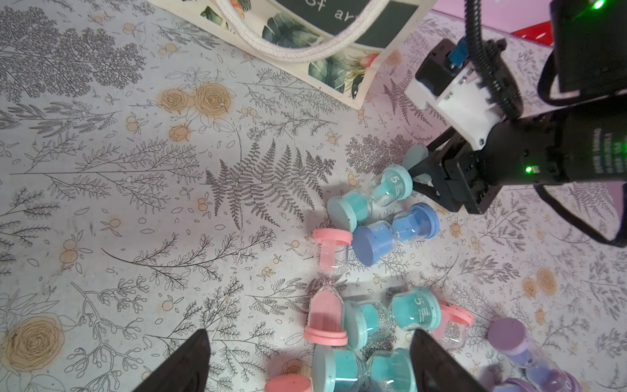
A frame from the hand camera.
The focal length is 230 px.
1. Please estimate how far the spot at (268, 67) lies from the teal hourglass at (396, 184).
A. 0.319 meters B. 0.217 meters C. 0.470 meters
B
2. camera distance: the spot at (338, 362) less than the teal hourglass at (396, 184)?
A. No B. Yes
B
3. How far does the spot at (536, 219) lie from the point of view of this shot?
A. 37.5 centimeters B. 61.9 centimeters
A
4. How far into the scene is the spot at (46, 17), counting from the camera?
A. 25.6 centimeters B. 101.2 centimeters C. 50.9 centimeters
A
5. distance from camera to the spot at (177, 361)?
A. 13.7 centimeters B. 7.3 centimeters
B
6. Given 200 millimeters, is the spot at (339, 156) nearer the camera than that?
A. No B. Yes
A
